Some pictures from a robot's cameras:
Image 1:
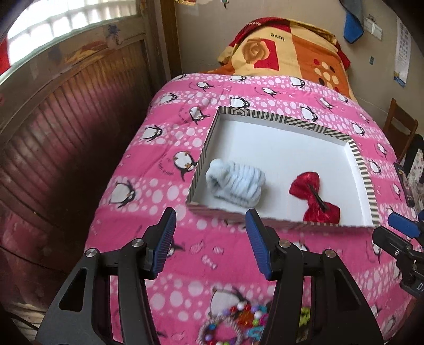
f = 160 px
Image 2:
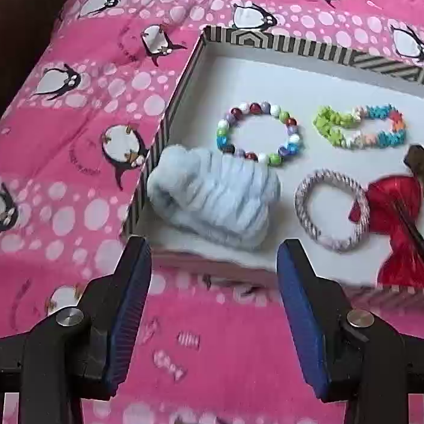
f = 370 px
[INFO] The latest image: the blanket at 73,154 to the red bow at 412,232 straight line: 10 in
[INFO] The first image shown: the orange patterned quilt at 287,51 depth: 17 in
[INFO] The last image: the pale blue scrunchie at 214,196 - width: 3 in
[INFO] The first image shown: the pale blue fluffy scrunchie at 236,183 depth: 8 in
